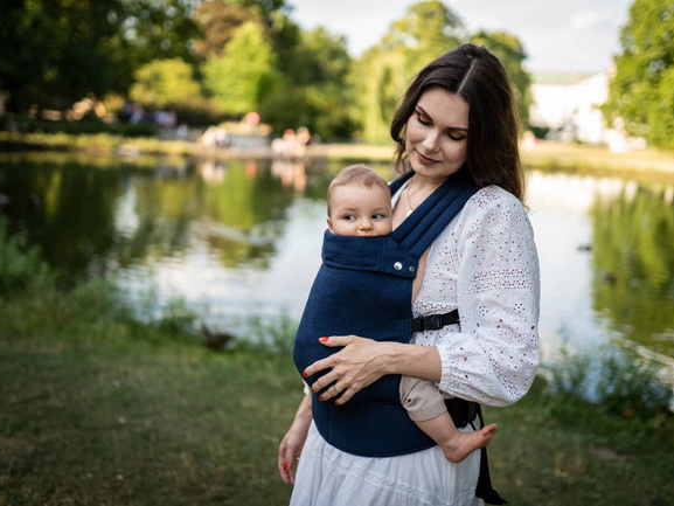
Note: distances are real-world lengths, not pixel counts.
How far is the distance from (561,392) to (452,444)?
451 cm

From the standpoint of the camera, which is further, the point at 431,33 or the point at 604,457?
the point at 431,33

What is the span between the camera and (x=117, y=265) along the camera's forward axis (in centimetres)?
1119

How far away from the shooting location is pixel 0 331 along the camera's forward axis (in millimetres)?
5934

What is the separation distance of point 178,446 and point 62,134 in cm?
3342

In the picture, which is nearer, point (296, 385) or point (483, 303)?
point (483, 303)

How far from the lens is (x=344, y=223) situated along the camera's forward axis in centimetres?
183

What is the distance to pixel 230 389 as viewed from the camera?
549 cm

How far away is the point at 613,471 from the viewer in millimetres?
4254

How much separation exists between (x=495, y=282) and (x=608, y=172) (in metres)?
36.3

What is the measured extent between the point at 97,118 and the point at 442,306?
42.1 metres

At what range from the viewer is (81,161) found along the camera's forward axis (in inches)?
1094

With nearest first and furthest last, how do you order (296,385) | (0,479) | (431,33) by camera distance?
(0,479) → (296,385) → (431,33)

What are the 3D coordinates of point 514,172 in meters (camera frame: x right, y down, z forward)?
(0.46, -0.21, 1.86)

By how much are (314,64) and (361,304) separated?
67.8 metres

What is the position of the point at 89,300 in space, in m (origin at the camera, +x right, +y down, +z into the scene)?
(-2.63, 0.51, 7.68)

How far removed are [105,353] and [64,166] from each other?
21.4 meters

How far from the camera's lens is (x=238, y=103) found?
50895 mm

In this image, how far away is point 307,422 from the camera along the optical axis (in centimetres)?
215

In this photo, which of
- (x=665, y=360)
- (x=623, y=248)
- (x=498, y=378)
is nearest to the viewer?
(x=498, y=378)

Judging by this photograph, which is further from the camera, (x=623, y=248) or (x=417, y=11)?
(x=417, y=11)

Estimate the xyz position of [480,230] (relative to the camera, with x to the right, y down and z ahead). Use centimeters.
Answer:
(34, -5, 173)

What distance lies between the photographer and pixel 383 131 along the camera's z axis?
39888 mm
